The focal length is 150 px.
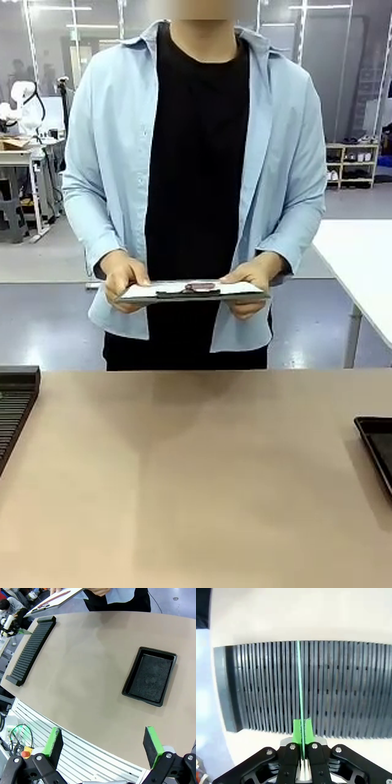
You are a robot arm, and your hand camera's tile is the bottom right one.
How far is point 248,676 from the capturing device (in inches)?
10.62

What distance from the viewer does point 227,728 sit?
0.292 meters

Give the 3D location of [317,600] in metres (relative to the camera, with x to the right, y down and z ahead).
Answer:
(0.039, -0.151, 0.228)

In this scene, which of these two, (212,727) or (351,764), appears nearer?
(351,764)

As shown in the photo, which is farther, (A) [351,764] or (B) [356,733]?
(B) [356,733]

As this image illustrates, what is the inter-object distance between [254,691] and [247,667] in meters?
0.048

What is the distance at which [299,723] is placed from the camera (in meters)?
0.137

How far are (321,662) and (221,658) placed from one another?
0.180 meters

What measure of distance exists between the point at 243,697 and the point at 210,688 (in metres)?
1.157

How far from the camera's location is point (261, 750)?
0.102 metres

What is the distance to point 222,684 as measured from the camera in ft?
0.867

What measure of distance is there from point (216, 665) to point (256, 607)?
0.439 feet

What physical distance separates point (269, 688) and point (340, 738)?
0.177m

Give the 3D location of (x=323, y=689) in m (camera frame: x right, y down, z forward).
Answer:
(0.050, 0.006, 0.248)

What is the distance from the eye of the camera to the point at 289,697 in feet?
0.864

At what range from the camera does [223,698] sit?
0.896 ft

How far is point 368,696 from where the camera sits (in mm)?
231

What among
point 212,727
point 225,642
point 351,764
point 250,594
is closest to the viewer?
point 351,764

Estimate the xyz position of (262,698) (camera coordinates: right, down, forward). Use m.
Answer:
(-0.059, 0.024, 0.275)

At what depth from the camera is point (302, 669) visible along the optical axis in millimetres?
245

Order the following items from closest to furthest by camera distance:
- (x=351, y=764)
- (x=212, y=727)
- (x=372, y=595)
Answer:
(x=351, y=764), (x=372, y=595), (x=212, y=727)

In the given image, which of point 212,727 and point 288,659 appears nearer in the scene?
point 288,659

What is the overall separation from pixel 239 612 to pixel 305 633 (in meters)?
0.148
